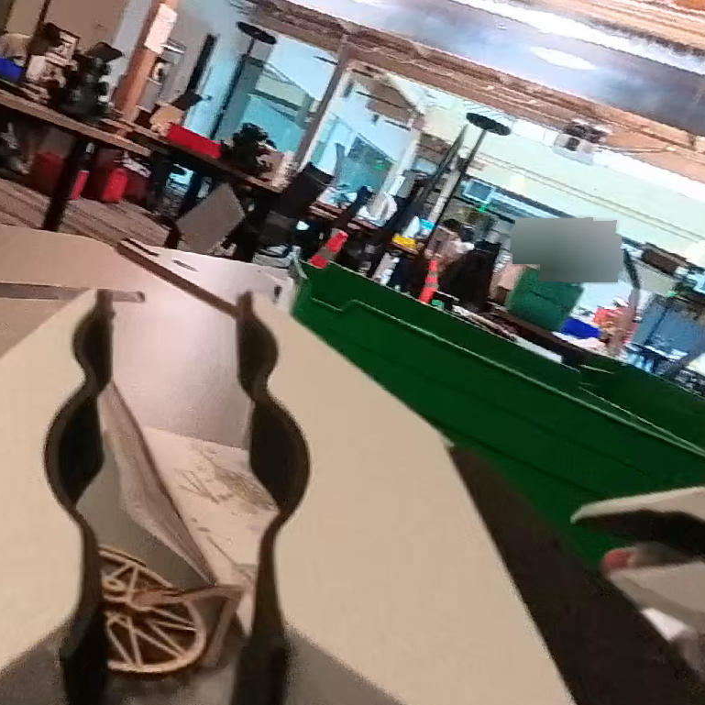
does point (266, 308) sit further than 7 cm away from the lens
yes
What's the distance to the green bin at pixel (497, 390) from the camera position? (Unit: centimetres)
Approximately 49.1 cm.
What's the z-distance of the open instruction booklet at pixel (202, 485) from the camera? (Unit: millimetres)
The open instruction booklet at pixel (202, 485) sits about 360 mm away.
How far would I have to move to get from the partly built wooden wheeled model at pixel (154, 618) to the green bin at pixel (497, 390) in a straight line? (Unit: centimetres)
Estimated: 31.0 cm.
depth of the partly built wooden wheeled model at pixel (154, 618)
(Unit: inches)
Maybe 8.8 in.
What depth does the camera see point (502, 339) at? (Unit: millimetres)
Its depth is about 693 mm.
